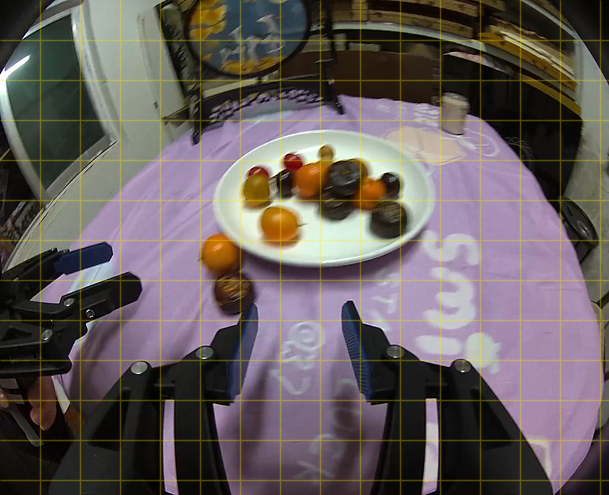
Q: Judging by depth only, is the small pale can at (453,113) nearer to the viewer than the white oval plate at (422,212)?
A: no
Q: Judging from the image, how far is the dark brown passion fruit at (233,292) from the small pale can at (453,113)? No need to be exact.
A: 54cm
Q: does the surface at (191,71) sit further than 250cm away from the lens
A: no
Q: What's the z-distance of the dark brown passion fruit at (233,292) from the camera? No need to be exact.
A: 19cm
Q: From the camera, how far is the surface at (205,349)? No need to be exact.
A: 8cm
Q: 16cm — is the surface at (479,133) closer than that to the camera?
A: no
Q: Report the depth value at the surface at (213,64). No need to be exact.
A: 41cm
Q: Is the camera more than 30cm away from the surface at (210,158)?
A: yes
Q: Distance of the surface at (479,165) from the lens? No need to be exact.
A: 30cm
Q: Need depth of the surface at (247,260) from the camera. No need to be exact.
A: 23cm
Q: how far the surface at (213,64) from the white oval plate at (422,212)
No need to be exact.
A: 57cm
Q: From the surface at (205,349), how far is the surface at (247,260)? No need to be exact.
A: 16cm
